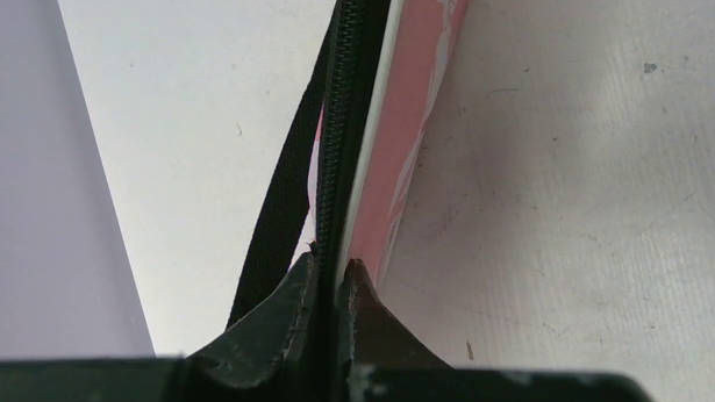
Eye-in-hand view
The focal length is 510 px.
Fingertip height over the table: 16 centimeters
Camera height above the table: 28 centimeters
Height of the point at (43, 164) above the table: 5 centimeters
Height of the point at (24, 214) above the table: 8 centimeters
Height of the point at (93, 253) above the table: 2 centimeters
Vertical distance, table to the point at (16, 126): 6 centimeters
